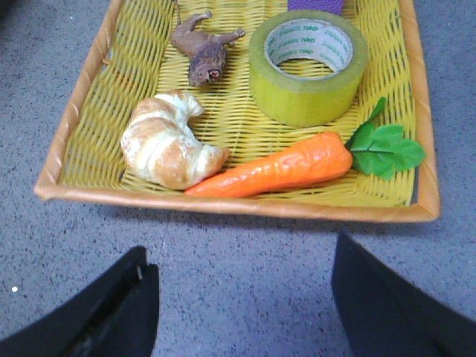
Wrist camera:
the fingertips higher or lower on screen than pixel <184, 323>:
higher
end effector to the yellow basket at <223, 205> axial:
5.3 inches
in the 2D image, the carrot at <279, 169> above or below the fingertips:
above
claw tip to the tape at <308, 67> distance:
12.9 inches
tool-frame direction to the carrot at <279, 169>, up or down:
down
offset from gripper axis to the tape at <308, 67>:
right by 2.9 inches, up by 1.4 inches
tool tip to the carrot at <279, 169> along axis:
7.2 inches
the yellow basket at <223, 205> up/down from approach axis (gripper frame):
down by 1.7 inches
